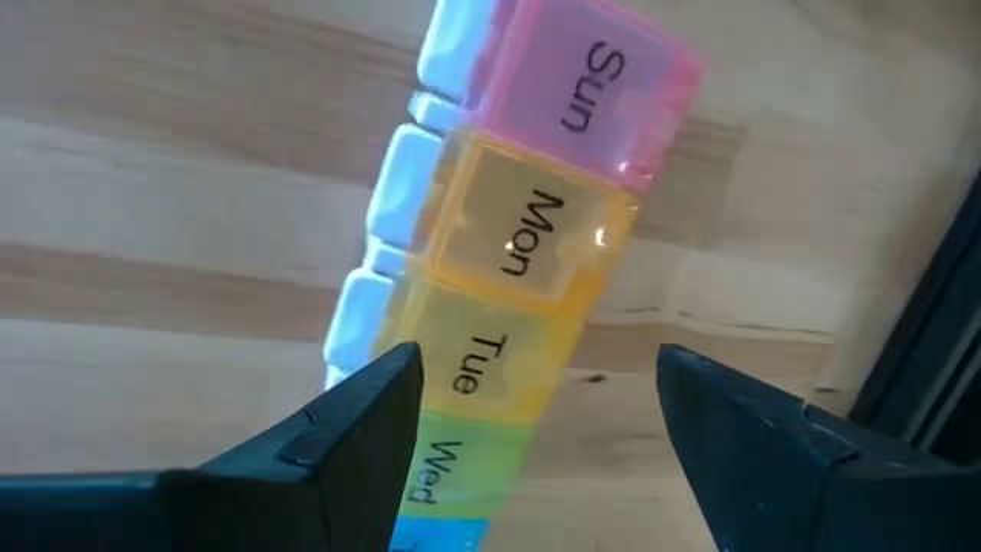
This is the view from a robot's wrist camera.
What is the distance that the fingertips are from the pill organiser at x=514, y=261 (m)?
~0.024 m
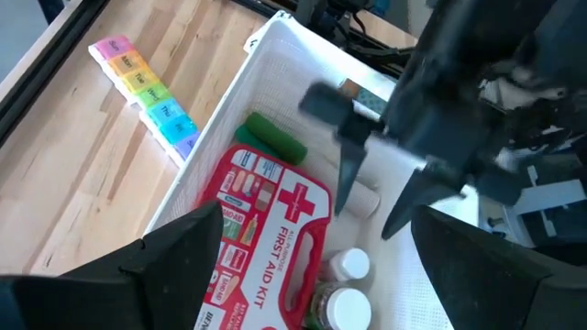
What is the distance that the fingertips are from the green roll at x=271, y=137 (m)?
~0.324 m
